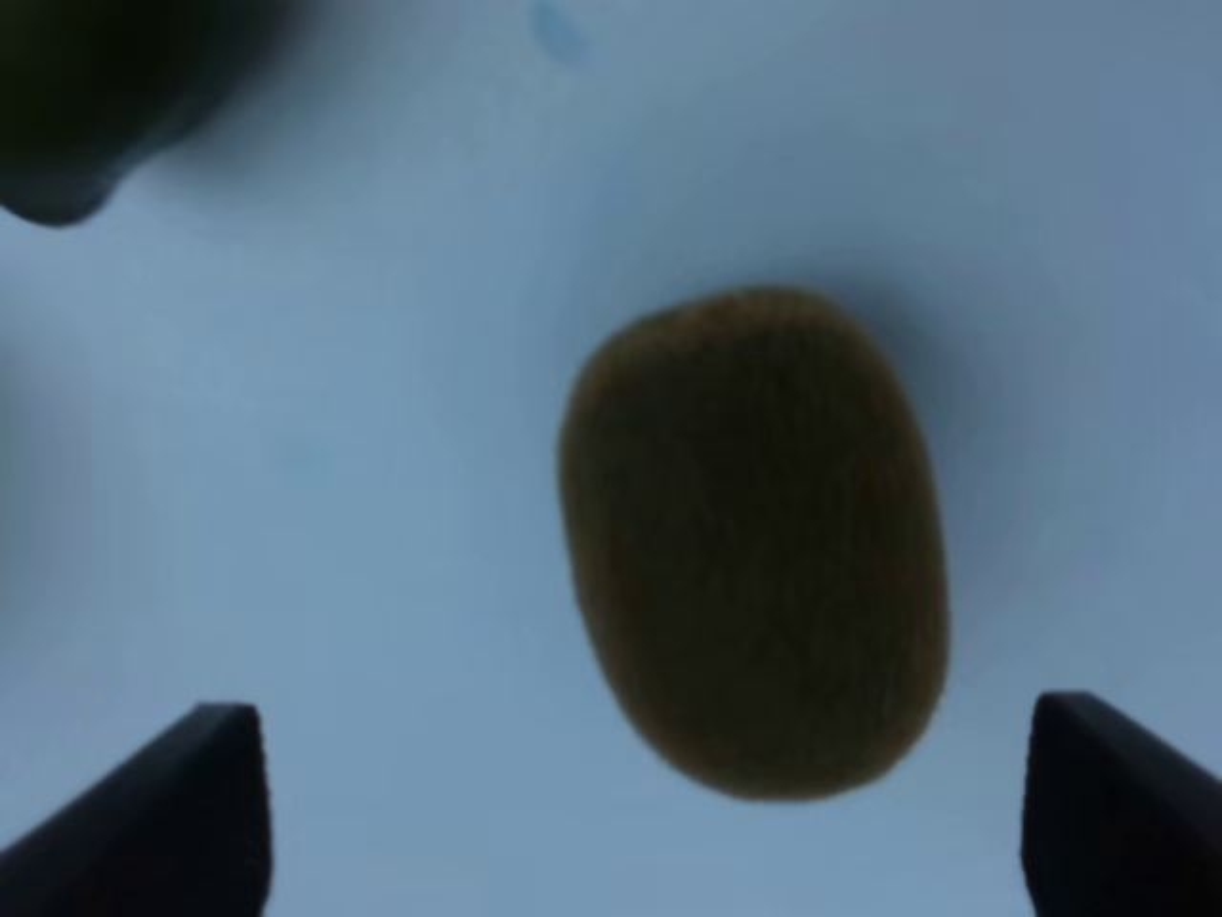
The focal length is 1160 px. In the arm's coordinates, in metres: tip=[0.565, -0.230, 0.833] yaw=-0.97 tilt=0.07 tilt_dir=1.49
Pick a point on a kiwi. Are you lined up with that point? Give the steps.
Kiwi: at (757, 543)
Going straight down, the gripper lands at: (642, 542)
Offset right in the image ≈ 0.017 m
Offset up in the image ≈ 0.002 m
Image right, in the arm's axes = (cos(yaw), sin(yaw)) = (cos(-0.97), sin(-0.97)) = (0.565, -0.825)
Image up, in the arm's axes = (-sin(yaw), cos(yaw)) = (0.825, 0.565)
Move = offset right × image right + offset up × image up = 0.017 × (0.565, -0.825) + 0.002 × (0.825, 0.565) = (0.011, -0.013) m
Target = tip + move = (0.565, -0.230) + (0.011, -0.013) = (0.576, -0.243) m
Distance to move = √(0.011² + (-0.013)²) = 0.017 m
Lined up (within 0.02 m)? 0.017 < 0.02, so yes
